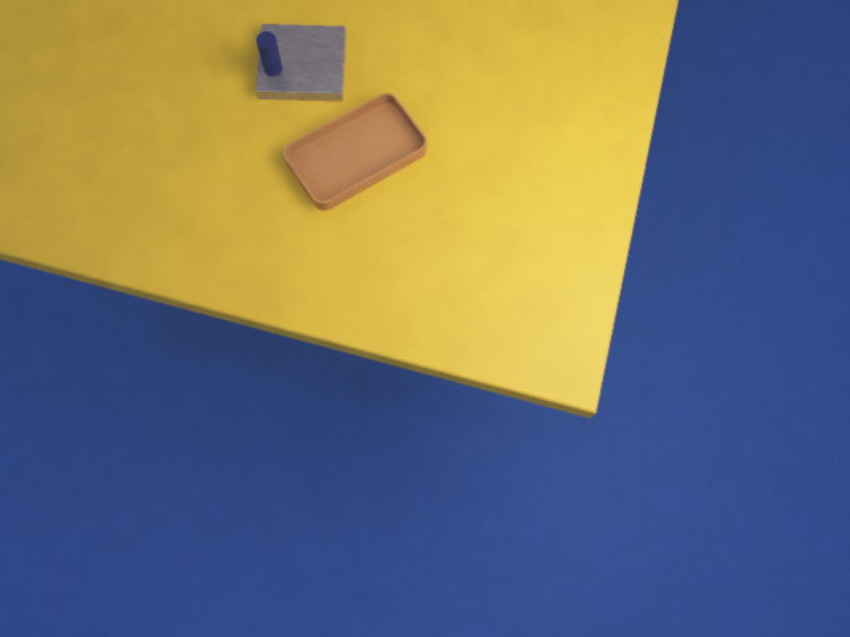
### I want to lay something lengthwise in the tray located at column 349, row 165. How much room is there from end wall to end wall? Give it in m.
about 0.148 metres

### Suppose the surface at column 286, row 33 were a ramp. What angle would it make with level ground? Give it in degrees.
about 0 deg

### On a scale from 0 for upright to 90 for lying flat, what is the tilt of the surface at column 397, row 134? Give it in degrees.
about 90 deg

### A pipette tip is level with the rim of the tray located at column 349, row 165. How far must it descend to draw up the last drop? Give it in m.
about 0.016 metres

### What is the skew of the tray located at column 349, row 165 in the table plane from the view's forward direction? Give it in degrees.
about 52 deg

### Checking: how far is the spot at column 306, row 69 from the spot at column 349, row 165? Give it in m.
about 0.134 metres

